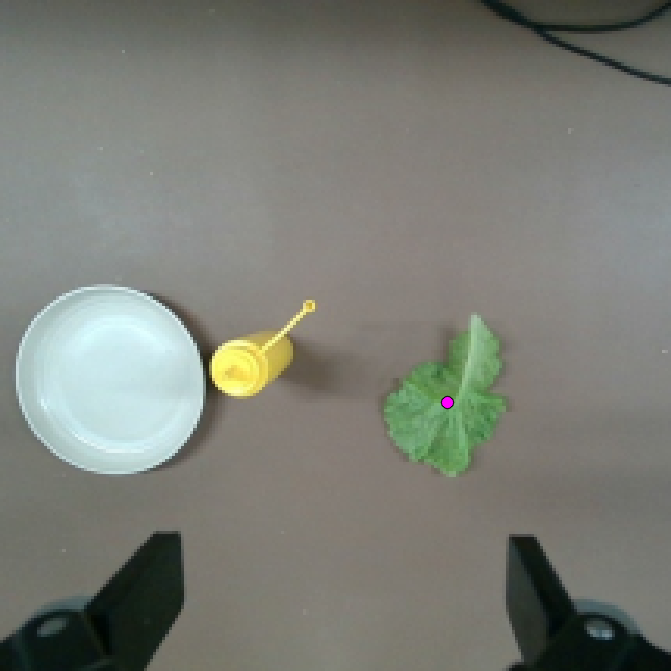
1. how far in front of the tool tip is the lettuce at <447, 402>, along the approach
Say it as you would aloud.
four hundred five millimetres
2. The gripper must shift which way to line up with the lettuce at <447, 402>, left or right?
right
